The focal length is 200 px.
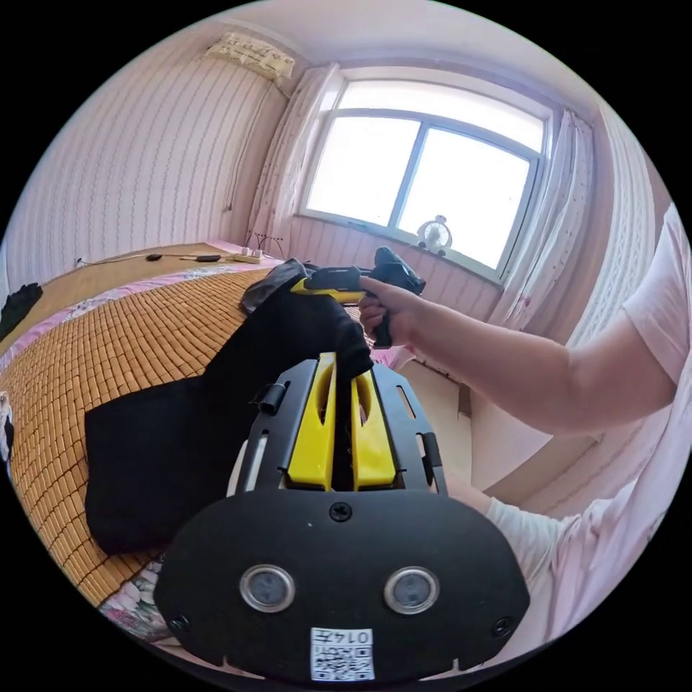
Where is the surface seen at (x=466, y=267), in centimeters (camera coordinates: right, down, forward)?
(90.9, -65.6, 135.5)

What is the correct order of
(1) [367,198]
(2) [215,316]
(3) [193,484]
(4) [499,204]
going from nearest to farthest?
(3) [193,484]
(2) [215,316]
(4) [499,204]
(1) [367,198]

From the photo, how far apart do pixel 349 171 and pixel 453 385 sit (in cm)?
228.1

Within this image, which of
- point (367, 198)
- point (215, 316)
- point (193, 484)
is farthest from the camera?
point (367, 198)

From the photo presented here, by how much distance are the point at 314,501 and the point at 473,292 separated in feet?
5.738

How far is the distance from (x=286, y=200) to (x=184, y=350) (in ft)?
6.758

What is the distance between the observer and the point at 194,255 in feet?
3.559

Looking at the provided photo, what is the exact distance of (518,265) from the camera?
3.489 ft

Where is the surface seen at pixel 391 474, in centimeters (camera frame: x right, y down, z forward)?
(1.4, 4.2, 6.1)

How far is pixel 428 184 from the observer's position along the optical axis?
129.9cm

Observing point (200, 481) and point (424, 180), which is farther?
point (424, 180)

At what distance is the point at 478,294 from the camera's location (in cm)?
138.1

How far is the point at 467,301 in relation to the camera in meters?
1.441

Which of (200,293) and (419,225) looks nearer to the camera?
(200,293)

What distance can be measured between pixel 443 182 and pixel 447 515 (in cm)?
203.7

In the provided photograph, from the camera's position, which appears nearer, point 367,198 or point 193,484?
point 193,484

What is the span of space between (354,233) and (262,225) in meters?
1.073

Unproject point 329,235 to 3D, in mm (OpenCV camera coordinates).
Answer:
(-194, -1126, 1772)

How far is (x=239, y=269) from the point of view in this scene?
1024 mm

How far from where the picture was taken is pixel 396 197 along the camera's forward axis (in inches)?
58.17

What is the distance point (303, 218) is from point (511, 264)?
2004mm

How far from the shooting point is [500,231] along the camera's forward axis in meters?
1.199

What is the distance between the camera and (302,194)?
1798mm
